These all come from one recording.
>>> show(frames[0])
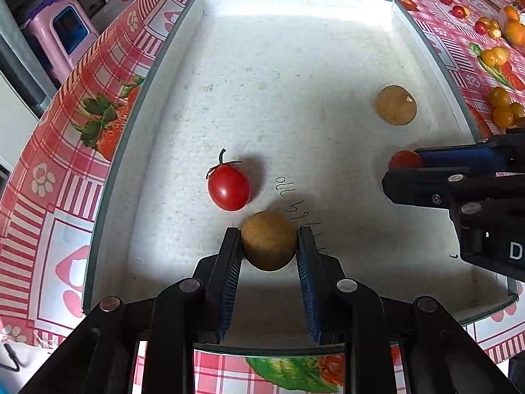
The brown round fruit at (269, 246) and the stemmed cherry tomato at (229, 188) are three centimetres apart.
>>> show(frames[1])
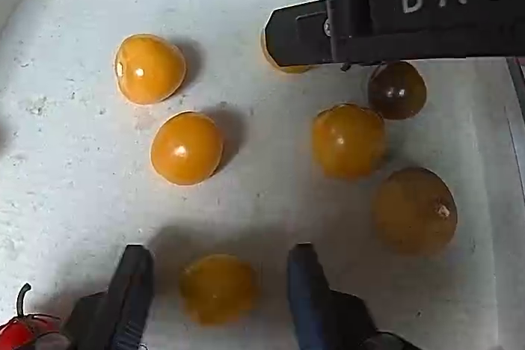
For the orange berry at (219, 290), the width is two centimetres.
